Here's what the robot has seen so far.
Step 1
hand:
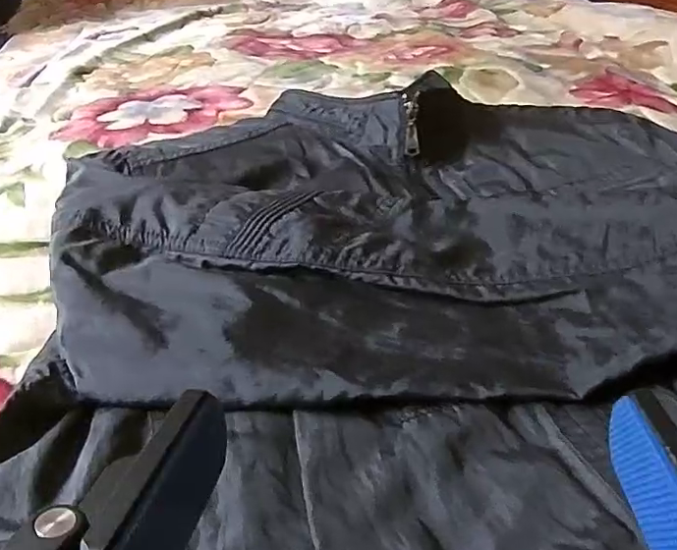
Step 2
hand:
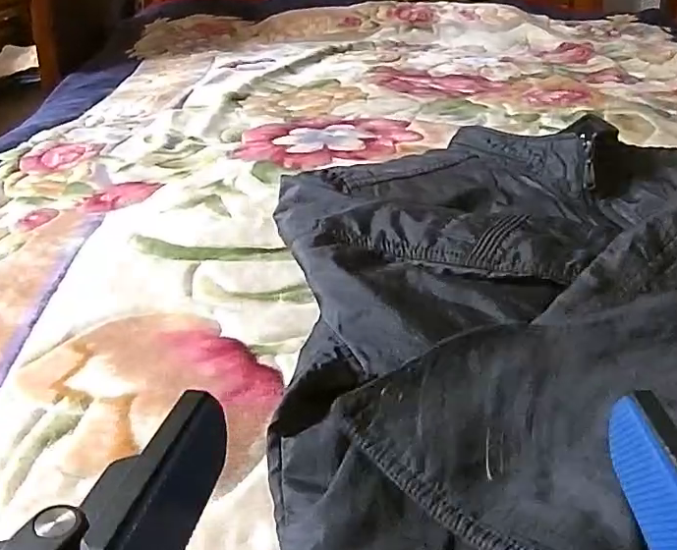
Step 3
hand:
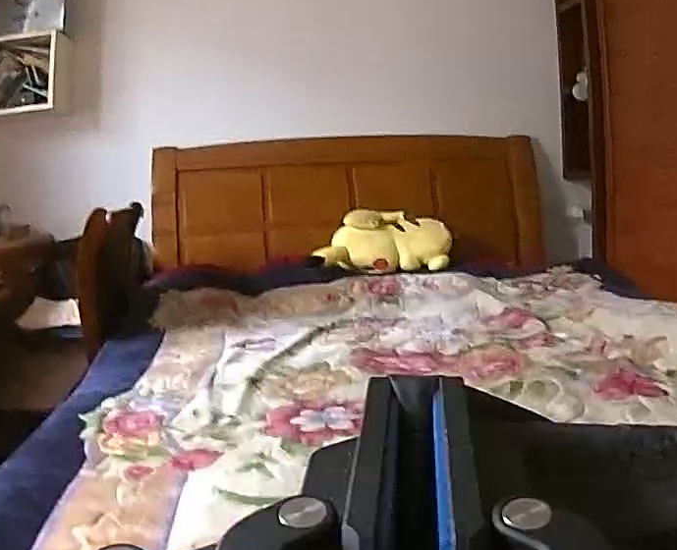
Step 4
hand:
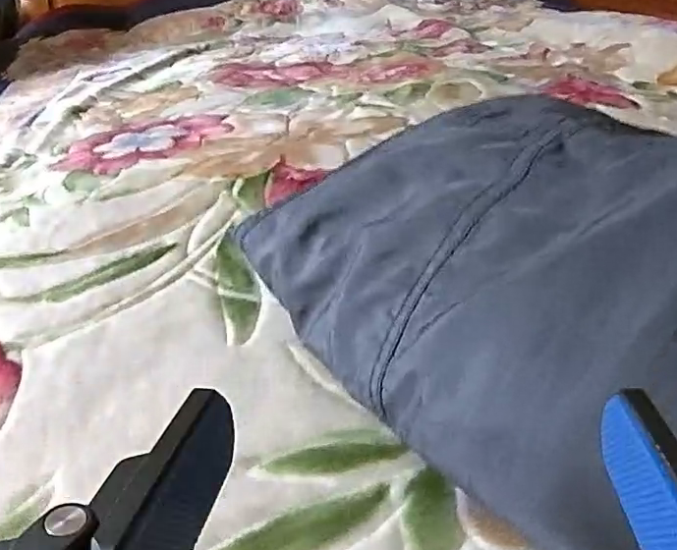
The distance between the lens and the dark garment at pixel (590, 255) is 7.5 inches.
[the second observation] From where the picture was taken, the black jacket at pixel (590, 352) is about 10.3 inches away.
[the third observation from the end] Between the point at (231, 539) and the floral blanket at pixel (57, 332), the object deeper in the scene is the floral blanket at pixel (57, 332).
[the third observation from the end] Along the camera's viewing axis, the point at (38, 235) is 18.6 inches out.
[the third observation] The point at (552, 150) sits 89.6 inches from the camera.
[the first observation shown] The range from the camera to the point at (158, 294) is 11.0 inches.
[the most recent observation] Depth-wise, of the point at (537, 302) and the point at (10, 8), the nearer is the point at (537, 302).
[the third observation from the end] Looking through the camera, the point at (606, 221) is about 16.7 inches away.
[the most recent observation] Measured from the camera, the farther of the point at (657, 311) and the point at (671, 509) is the point at (657, 311).
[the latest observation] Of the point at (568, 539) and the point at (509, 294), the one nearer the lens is the point at (568, 539).
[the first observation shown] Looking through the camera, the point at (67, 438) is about 8.9 inches away.
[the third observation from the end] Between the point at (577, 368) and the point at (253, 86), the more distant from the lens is the point at (253, 86).
